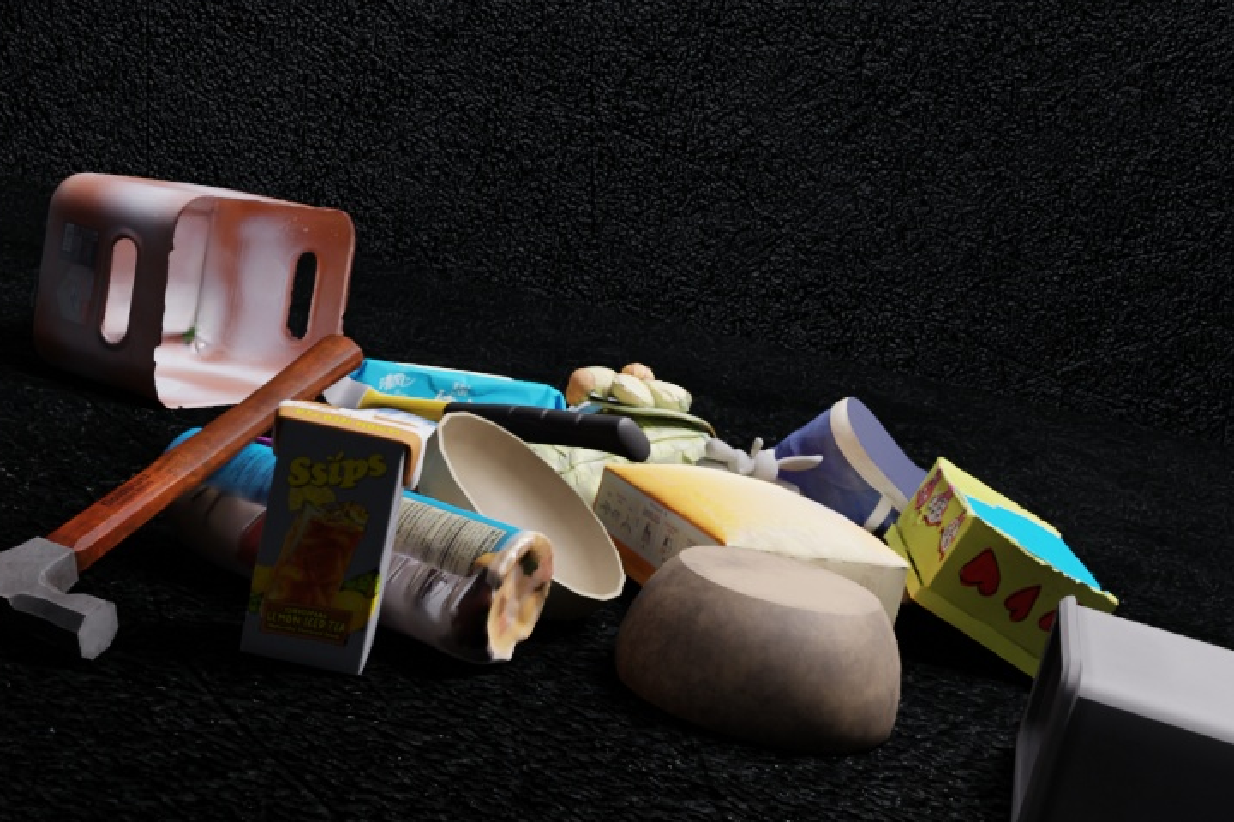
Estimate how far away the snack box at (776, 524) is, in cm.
108.9
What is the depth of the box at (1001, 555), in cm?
113.8
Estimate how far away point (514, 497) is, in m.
0.937
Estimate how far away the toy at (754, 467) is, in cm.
120.7
